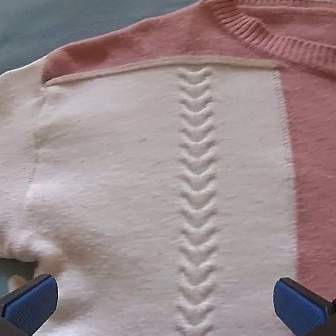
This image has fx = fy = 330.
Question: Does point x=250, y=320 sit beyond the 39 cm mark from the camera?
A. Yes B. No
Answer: B.

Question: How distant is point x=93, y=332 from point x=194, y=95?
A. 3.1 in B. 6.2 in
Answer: B.

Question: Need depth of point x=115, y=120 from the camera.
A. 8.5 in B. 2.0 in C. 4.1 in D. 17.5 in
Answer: A.

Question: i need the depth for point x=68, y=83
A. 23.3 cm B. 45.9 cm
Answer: A.

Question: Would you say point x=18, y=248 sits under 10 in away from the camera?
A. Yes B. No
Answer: A.

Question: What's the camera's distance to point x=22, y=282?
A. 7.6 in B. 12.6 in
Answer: A.

